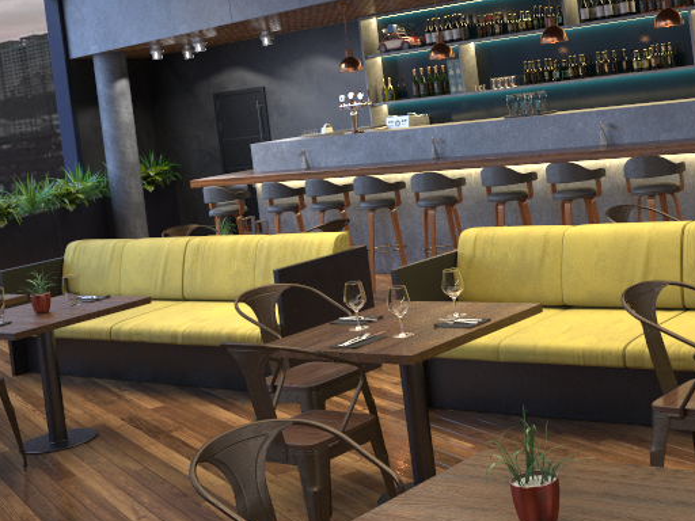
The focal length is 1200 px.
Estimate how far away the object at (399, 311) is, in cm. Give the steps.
Edges: (397, 285), (402, 339)
True size ≈ 22.7 cm
Size in pixels = √((402 − 397)² + (339 − 285)²) = 54 px
Distance from the camera = focal length × true size ÷ size in pixels = 1200 × 22.7 ÷ 54 = 504.4 cm
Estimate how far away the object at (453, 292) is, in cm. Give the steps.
Edges: (453, 267), (453, 319)
True size ≈ 23.0 cm
Size in pixels = 319 − 267 = 52 px
Distance from the camera = focal length × true size ÷ size in pixels = 1200 × 23.0 ÷ 52 = 530.8 cm
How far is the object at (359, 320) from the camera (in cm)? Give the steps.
Edges: (334, 320), (379, 320)
True size ≈ 20.4 cm
Size in pixels = 379 − 334 = 45 px
Distance from the camera = focal length × true size ÷ size in pixels = 1200 × 20.4 ÷ 45 = 544.0 cm
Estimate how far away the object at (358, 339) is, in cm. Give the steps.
Edges: (337, 348), (383, 332)
True size ≈ 20.2 cm
Size in pixels = √((383 − 337)² + (348 − 332)²) = 49 px
Distance from the camera = focal length × true size ÷ size in pixels = 1200 × 20.2 ÷ 49 = 494.7 cm
